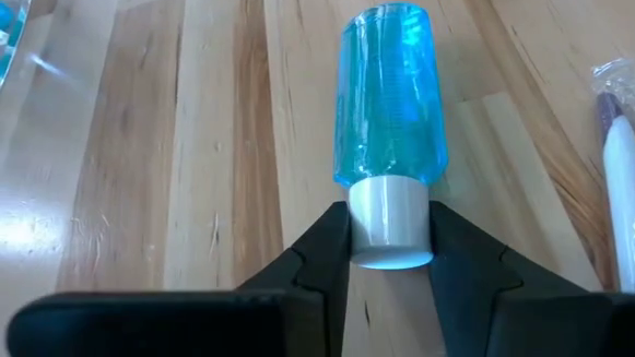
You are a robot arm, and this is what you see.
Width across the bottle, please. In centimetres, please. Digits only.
3.3
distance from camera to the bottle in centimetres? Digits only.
9.8
